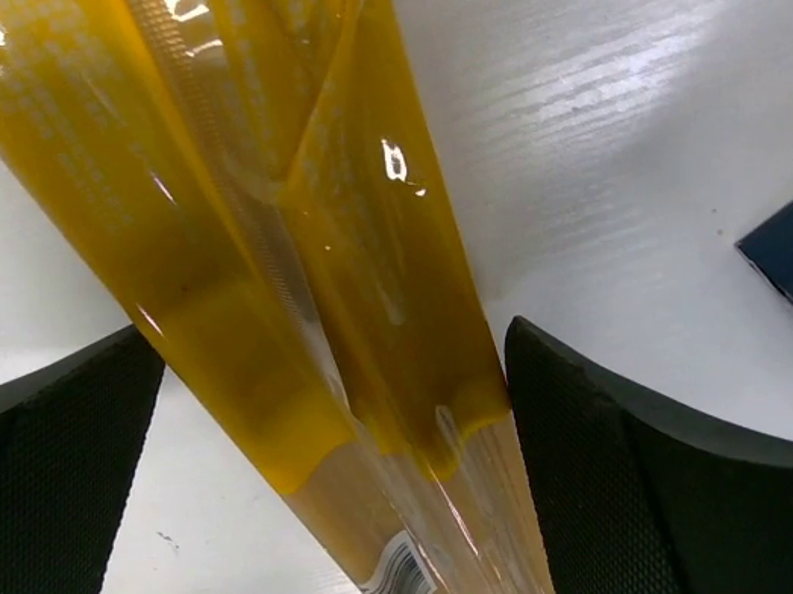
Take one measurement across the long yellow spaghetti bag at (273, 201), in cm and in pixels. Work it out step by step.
Physical size: about 6.8 cm
Endpoints: (132, 316), (412, 89)
Size in the image = sqrt((412 - 132)^2 + (316 - 89)^2) = 360 px
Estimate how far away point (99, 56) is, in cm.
9.4
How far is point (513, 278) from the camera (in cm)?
15.5
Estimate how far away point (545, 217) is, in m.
0.145
